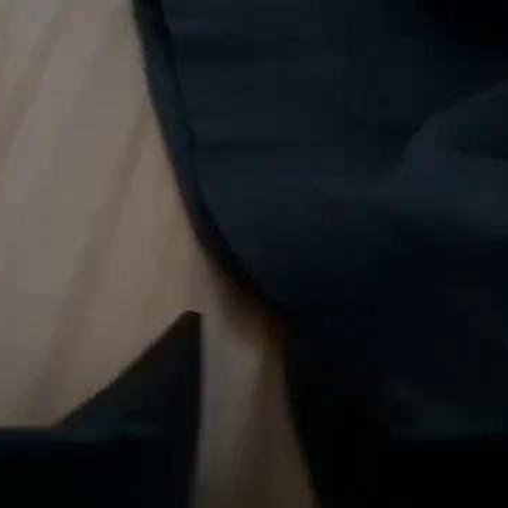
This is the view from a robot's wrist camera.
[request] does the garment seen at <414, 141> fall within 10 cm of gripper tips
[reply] yes
